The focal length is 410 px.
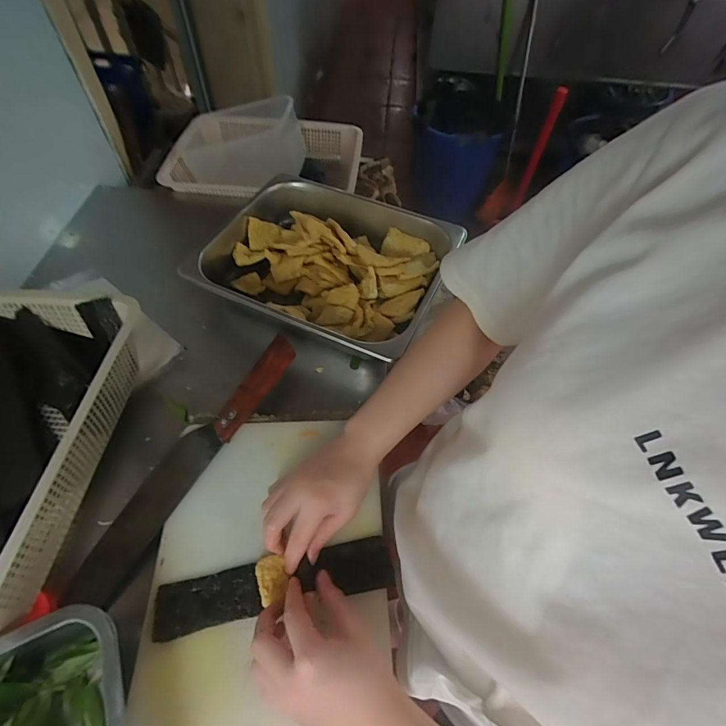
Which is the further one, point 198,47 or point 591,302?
point 198,47

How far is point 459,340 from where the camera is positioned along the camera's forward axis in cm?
40.6

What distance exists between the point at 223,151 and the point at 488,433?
73.8 centimetres

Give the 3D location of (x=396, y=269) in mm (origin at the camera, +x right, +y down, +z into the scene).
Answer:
(47, -132, 572)

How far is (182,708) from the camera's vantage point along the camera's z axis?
1.079ft

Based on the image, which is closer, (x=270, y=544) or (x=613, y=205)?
(x=613, y=205)

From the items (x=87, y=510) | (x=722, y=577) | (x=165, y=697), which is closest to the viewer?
(x=722, y=577)

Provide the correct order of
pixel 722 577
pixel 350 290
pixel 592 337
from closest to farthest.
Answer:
pixel 722 577 → pixel 592 337 → pixel 350 290

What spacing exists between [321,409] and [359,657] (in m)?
0.25

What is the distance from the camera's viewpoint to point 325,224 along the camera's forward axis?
607 mm

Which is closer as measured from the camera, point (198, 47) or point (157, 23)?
point (198, 47)

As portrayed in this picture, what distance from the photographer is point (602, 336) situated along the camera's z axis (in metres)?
0.19

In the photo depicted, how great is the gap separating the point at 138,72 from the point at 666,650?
8.535 ft

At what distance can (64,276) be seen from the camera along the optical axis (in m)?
0.59

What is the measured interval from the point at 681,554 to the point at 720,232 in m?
0.13

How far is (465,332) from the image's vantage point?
406 mm

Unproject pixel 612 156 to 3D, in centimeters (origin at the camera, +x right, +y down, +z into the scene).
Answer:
(13.2, -11.0, 21.6)

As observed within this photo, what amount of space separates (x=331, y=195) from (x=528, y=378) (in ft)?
1.71

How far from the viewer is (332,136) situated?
0.81 metres

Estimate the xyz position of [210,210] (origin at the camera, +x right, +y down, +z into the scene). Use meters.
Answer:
(-0.271, -0.271, 0.722)

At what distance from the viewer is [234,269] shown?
596 millimetres

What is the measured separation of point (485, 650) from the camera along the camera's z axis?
221mm

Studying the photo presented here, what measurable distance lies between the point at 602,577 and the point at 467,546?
3.68 inches
